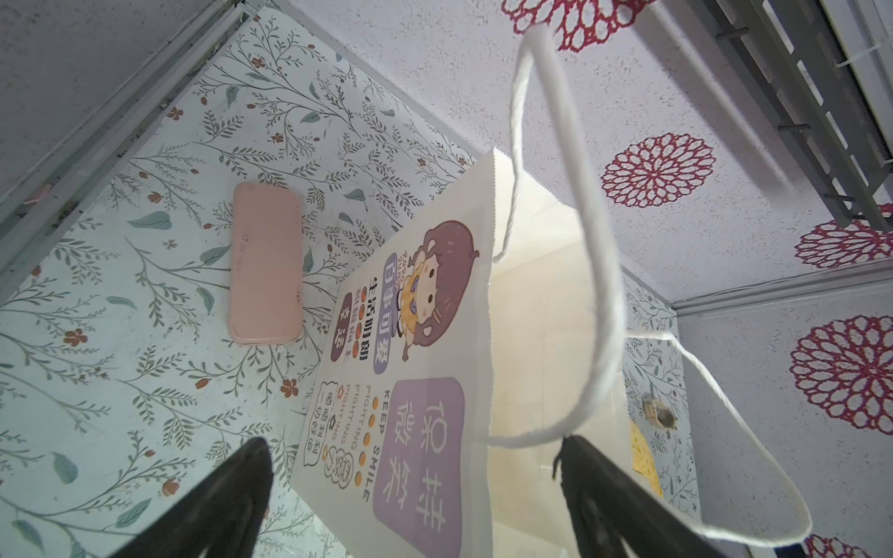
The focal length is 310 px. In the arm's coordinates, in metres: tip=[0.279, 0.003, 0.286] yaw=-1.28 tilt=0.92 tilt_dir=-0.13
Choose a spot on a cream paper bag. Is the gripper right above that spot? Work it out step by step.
Cream paper bag: pixel (454, 332)
Spot straight below the gripper: (288, 415)
Error right in the picture ≈ 0.043 m
Error up in the picture ≈ 0.045 m
Picture right, in the arm's axes = (cos(yaw), sin(yaw)) = (cos(-1.28), sin(-1.28)) = (0.287, -0.958)
Picture up, in the arm's axes = (-sin(yaw), cos(yaw)) = (0.958, 0.287)
Move = error right * picture right + error up * picture up = 0.043 * (0.287, -0.958) + 0.045 * (0.958, 0.287) = (0.055, -0.028) m
Goal = tip + move = (0.279, 0.003) + (0.055, -0.028) = (0.334, -0.025) m
Distance to move = sqrt(0.055^2 + (-0.028)^2) = 0.062 m
Lined up (within 0.02 m)? 0.062 >= 0.02, so no
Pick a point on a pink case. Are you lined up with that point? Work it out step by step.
Pink case: pixel (268, 254)
Spot straight below the gripper: (288, 415)
Error right in the picture ≈ -0.043 m
Error up in the picture ≈ 0.150 m
Picture right, in the arm's axes = (cos(yaw), sin(yaw)) = (cos(-1.28), sin(-1.28)) = (0.287, -0.958)
Picture up, in the arm's axes = (-sin(yaw), cos(yaw)) = (0.958, 0.287)
Move = error right * picture right + error up * picture up = -0.043 * (0.287, -0.958) + 0.150 * (0.958, 0.287) = (0.131, 0.084) m
Goal = tip + move = (0.279, 0.003) + (0.131, 0.084) = (0.410, 0.087) m
Distance to move = sqrt(0.131^2 + 0.084^2) = 0.156 m
Lined up (within 0.02 m)? 0.156 >= 0.02, so no
